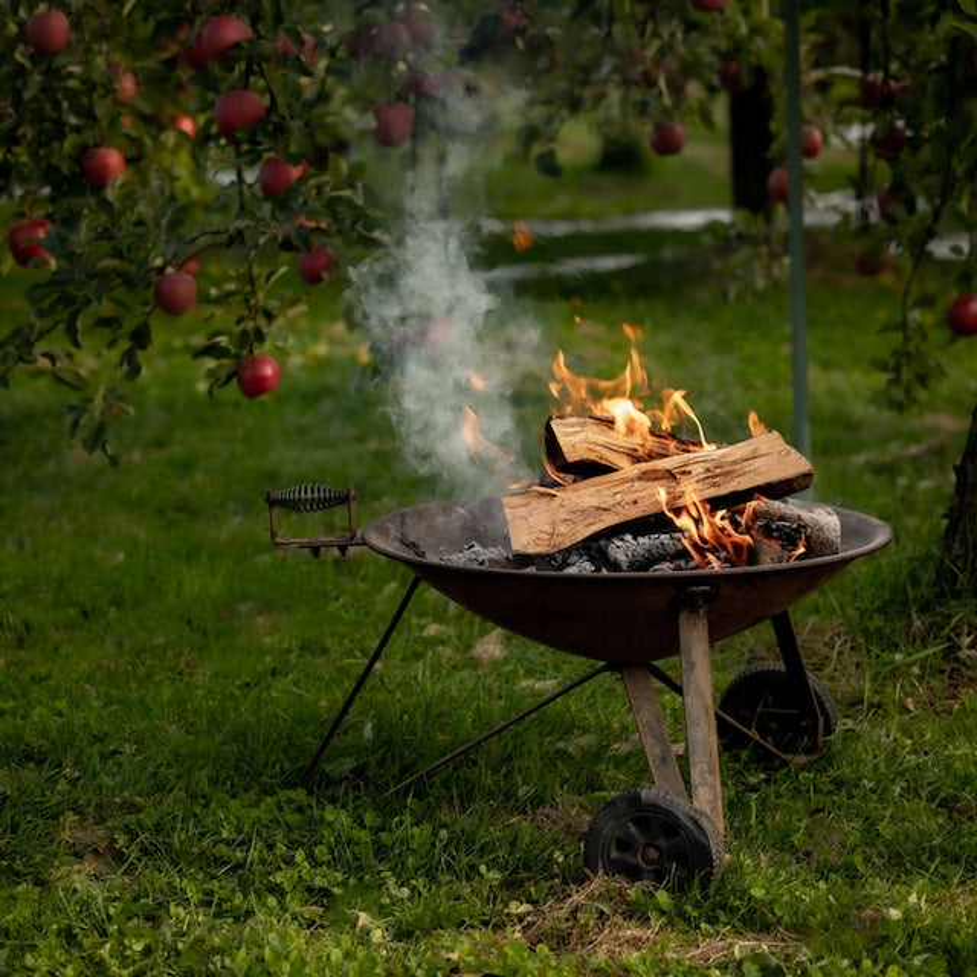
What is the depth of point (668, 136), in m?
6.14
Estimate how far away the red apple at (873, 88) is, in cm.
587.9
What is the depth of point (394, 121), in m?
4.77
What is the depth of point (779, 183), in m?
6.23
